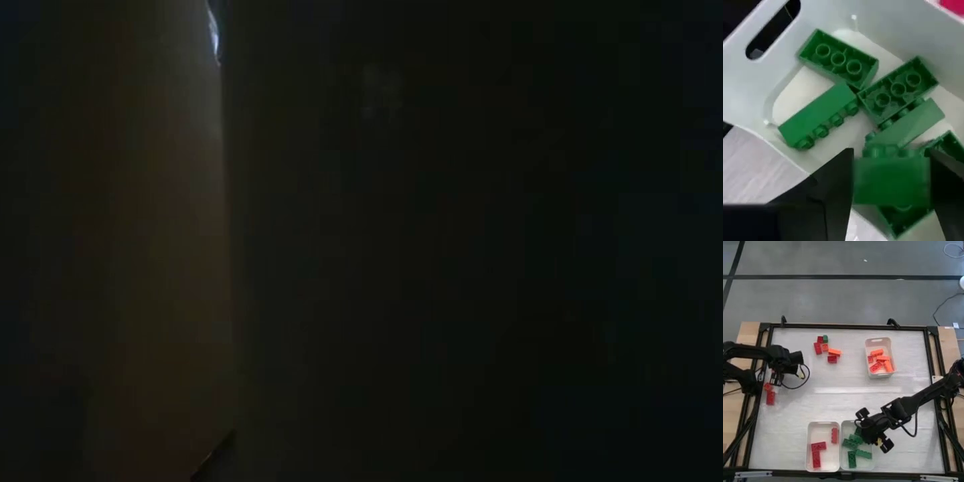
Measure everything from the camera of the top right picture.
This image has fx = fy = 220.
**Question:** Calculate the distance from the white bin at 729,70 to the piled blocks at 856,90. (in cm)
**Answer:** 9.1 cm.

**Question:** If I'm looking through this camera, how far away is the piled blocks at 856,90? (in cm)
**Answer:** 18.5 cm.

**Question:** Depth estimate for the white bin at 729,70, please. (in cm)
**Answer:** 15.3 cm.

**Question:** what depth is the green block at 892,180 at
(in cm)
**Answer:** 9.0 cm.

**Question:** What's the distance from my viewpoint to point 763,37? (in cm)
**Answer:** 16.6 cm.

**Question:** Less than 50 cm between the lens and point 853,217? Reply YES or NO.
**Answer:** YES.

